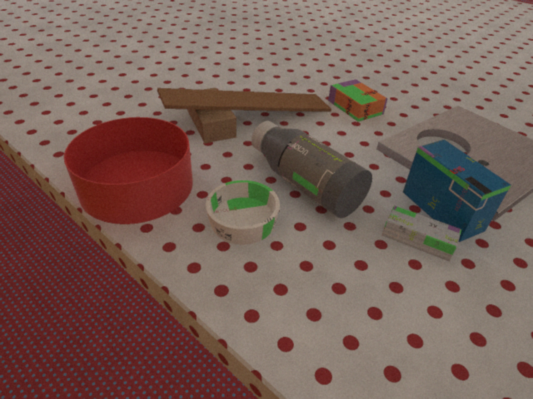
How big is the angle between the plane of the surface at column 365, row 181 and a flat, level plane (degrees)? 90
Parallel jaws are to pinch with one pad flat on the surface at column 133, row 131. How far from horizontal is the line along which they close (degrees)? 1
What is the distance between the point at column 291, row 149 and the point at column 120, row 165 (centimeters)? 16.2
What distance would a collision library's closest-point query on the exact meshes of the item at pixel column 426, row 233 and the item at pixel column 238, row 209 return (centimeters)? 8.4
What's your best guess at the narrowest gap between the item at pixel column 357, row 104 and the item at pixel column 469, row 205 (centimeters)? 12.1
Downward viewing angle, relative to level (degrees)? 41
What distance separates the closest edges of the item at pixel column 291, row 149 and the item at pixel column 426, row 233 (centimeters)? 2.5
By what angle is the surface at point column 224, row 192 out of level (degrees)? 83
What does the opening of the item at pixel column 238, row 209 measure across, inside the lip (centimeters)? 5.3
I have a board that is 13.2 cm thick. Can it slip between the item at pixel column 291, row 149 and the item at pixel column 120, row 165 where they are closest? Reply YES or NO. NO
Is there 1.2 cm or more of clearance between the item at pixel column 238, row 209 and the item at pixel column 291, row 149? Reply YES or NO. YES
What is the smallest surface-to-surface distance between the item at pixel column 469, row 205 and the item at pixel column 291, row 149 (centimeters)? 4.0
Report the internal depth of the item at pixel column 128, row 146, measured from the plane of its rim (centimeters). 3.7
